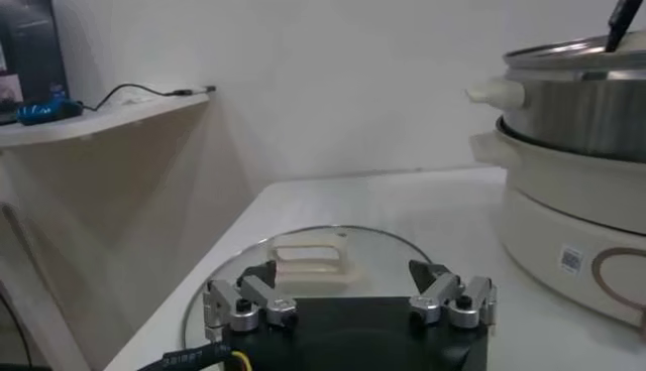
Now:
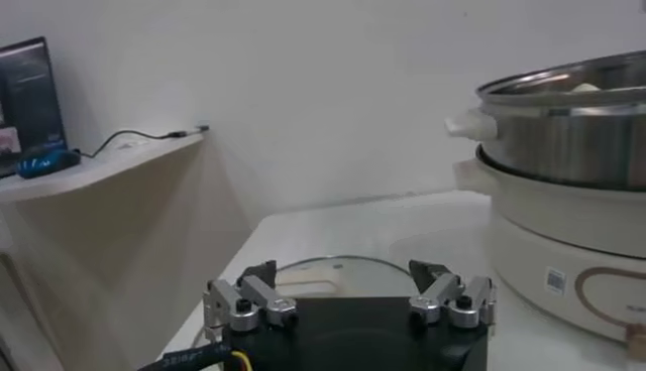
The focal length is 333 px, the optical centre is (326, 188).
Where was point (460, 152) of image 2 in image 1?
[477, 126]
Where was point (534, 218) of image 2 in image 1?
[554, 193]
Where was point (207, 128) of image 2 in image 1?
[214, 89]
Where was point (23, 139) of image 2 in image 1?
[25, 89]
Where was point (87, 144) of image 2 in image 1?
[90, 98]
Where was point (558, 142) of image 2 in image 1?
[593, 110]
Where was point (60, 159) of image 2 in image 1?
[60, 107]
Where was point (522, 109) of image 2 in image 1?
[555, 73]
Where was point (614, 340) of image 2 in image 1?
[629, 324]
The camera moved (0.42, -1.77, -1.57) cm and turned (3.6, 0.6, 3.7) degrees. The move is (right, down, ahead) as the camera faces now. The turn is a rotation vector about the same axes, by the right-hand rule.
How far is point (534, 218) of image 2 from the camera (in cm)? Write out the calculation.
In image 1: (554, 193)
Lens distortion: small
Corrected for the turn = (554, 193) rotated by (-3.6, -0.6, -3.7) degrees = (550, 199)
Shift in y = 199 - 218 = -19 px
Pixels from centre = 199 - 188 = 11 px
Depth = (focal length * move down - pixels from centre * move ahead) / shift = (333 * (-1.77) - 11 * (-1.57)) / (-19) = (-589.41 - (-17.27)) / (-19) = -572.14 / (-19) = 30.1 cm
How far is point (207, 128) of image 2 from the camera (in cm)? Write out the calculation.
In image 1: (214, 89)
Lens distortion: small
Corrected for the turn = (214, 89) rotated by (-3.6, -0.6, -3.7) degrees = (206, 118)
Shift in y = 118 - 128 = -10 px
Pixels from centre = 118 - 188 = -70 px
Depth = (focal length * move down - pixels from centre * move ahead) / shift = (333 * (-1.77) - (-70) * (-1.57)) / (-10) = (-589.41 - 109.9) / (-10) = -699.31 / (-10) = 69.9 cm
